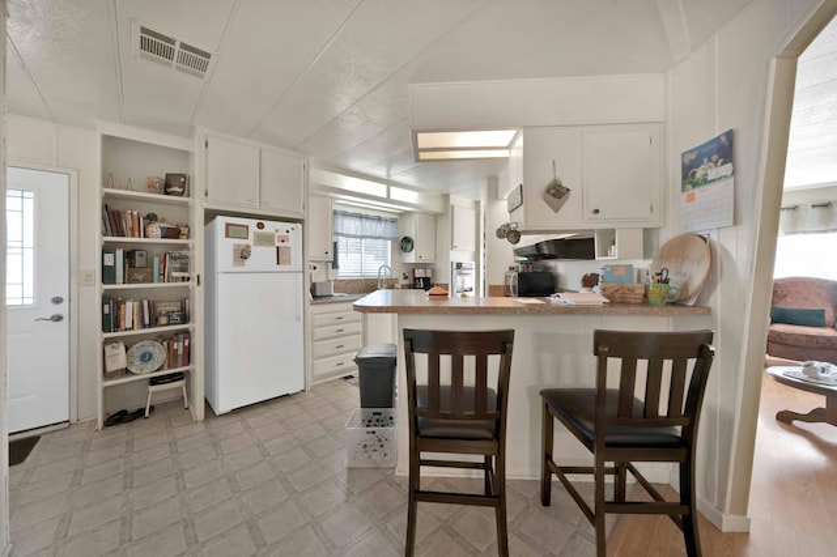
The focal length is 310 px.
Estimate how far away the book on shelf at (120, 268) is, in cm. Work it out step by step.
Edge pixels: (120, 248), (120, 284)
True span: about 28.5 cm
Apparent span = 284 - 248 = 36 px
Depth = focal length * true span / apparent span = 310 * 28.5 / 36 = 245.4 cm
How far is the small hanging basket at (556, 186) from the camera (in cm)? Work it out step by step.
Edge pixels: (553, 160), (557, 213)
True span: about 33.5 cm
Apparent span = sqrt((557 - 553)^2 + (213 - 160)^2) = 53 px
Depth = focal length * true span / apparent span = 310 * 33.5 / 53 = 195.9 cm
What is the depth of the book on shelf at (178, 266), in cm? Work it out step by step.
Edge pixels: (177, 251), (177, 282)
True span: about 27.6 cm
Apparent span = 282 - 251 = 31 px
Depth = focal length * true span / apparent span = 310 * 27.6 / 31 = 276.0 cm
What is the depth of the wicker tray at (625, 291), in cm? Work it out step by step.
Edge pixels: (600, 292), (645, 293)
True span: about 25.1 cm
Apparent span = sqrt((645 - 600)^2 + (293 - 292)^2) = 45 px
Depth = focal length * true span / apparent span = 310 * 25.1 / 45 = 172.9 cm
